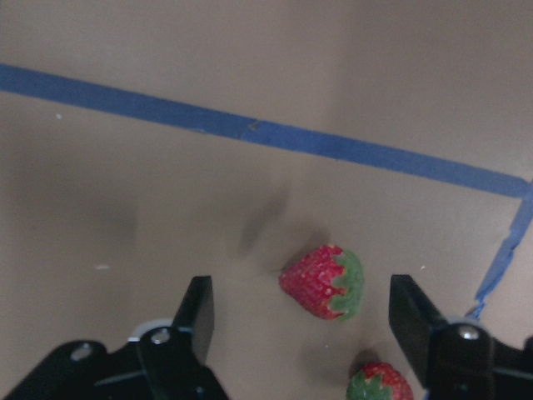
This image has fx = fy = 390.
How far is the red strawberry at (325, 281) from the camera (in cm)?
16.4
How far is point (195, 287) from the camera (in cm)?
14.0
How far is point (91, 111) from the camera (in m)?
0.149
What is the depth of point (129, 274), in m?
0.176
